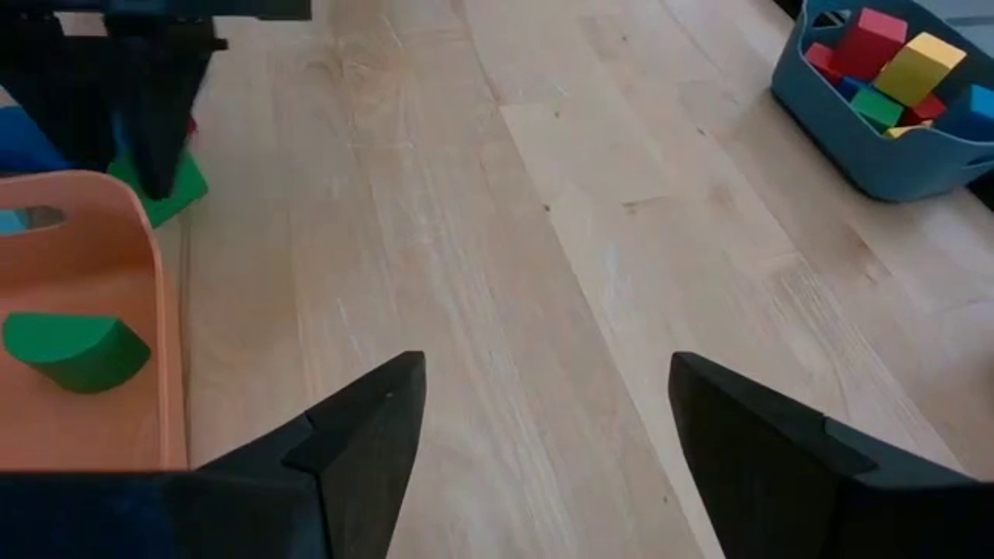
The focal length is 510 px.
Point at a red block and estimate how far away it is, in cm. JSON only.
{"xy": [872, 44], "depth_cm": 32.6}
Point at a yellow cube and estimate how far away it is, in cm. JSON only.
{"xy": [923, 62], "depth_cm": 31.3}
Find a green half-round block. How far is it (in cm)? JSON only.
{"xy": [87, 351], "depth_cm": 18.7}
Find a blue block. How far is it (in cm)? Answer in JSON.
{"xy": [965, 121], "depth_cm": 29.4}
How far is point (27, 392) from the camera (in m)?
0.204
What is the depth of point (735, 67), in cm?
39.3
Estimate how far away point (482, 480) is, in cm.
20.7
